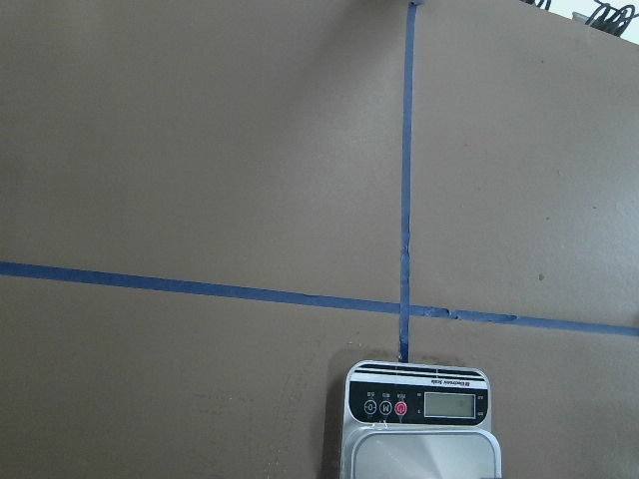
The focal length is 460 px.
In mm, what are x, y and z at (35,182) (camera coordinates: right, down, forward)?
(-223, -47, 363)

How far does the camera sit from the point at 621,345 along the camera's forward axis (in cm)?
53.0

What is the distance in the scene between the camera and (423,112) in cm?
49.9

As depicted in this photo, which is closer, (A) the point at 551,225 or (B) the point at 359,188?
(B) the point at 359,188

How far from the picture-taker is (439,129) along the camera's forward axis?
50.2cm

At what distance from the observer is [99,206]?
0.38 metres

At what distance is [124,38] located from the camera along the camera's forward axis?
40.7 cm

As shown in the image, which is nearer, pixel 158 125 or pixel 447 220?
pixel 158 125

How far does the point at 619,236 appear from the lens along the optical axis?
0.56 metres

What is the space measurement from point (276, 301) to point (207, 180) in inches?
4.84

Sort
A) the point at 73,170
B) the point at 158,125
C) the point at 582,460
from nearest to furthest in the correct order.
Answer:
the point at 73,170 → the point at 158,125 → the point at 582,460

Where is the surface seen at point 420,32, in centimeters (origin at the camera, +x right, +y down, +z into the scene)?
(11.3, -23.4, 51.8)

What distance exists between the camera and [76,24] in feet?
1.30

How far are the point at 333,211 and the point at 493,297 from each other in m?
0.19

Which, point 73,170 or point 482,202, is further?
point 482,202

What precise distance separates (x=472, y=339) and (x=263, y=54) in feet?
1.15

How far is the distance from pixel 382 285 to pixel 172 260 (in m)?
0.19

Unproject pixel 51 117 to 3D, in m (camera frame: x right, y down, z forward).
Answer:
(-0.218, -0.102, 0.376)

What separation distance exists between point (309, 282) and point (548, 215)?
30.0cm

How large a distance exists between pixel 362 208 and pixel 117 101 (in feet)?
0.78

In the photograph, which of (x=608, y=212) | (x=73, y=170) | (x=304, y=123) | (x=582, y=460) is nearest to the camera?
(x=73, y=170)

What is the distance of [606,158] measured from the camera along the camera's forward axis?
579 millimetres

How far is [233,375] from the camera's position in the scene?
1.263ft
